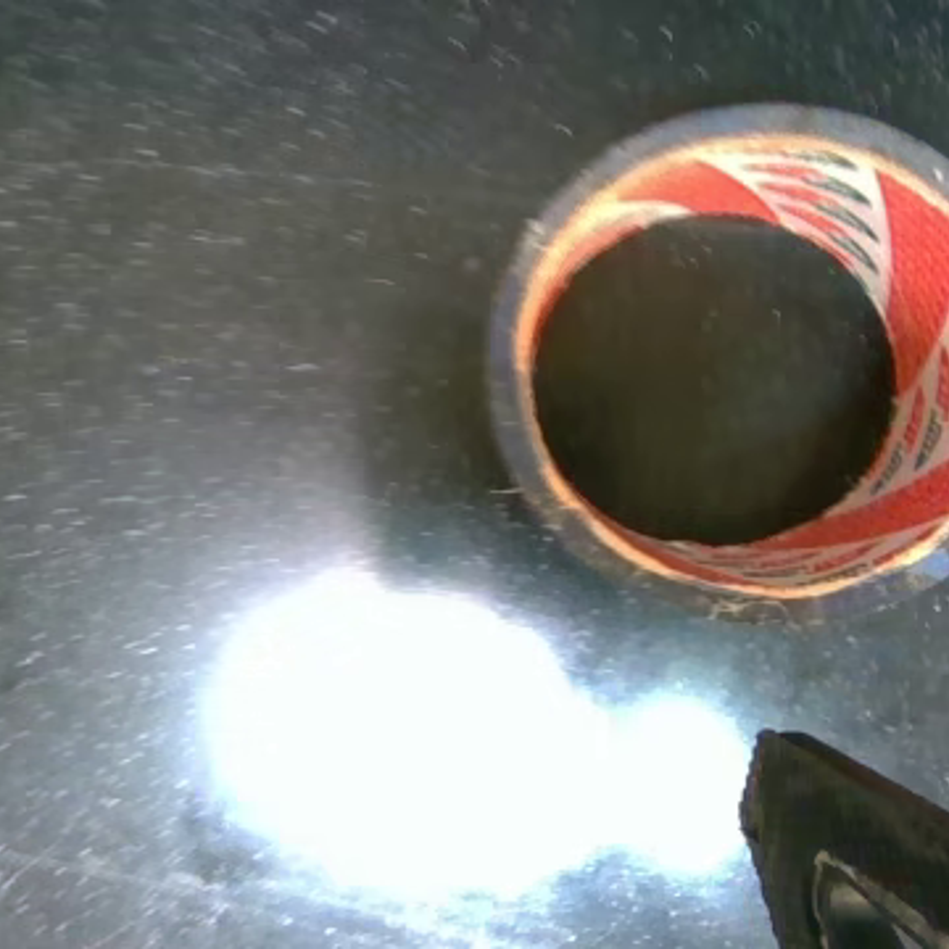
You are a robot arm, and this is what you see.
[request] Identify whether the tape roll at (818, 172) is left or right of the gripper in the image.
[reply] The side of the gripper that the tape roll at (818, 172) is on is the right.
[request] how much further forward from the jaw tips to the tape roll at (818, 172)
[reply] Only counting the approach direction, the tape roll at (818, 172) is forward of the fingertip plane by 9.4 cm.
